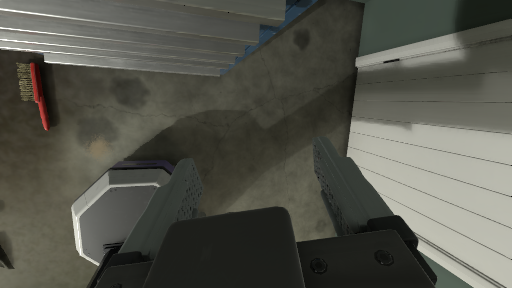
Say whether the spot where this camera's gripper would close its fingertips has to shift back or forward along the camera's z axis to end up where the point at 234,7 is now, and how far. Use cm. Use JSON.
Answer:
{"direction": "forward", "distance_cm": 8.5}

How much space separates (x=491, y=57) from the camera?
29.11 inches

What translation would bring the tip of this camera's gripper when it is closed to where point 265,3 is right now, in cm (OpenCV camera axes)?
(1.2, -17.5, 9.3)

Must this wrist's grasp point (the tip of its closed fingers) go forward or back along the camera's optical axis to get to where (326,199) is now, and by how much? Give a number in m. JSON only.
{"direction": "back", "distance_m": 0.030}

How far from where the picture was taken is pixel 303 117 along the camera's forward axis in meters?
1.313

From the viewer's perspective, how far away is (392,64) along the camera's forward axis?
3.630 ft

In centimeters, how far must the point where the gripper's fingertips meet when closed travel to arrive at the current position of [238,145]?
108.5

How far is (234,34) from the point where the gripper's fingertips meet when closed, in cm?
27.2

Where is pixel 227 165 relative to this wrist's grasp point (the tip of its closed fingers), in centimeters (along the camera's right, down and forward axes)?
(-16.0, 10.7, 108.6)

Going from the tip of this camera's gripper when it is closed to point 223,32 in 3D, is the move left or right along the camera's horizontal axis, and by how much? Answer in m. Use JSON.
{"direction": "left", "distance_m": 0.050}

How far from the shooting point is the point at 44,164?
1007 mm

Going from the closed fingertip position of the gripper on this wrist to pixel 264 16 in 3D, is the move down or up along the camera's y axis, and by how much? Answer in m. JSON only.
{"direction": "up", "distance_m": 0.162}

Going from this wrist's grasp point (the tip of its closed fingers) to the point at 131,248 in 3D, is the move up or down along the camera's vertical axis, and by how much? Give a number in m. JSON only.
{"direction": "down", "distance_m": 0.029}

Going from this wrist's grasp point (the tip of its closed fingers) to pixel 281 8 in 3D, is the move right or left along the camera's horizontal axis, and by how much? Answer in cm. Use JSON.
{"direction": "right", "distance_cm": 3.1}

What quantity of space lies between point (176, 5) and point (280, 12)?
4.55 inches

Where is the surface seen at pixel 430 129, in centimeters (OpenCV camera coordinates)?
(73.9, -6.1, 93.1)

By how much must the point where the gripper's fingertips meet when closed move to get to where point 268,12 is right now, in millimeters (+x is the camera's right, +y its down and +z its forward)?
(15, -166, 96)

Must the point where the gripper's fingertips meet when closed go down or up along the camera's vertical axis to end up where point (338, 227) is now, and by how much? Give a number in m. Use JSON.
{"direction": "down", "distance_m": 0.027}
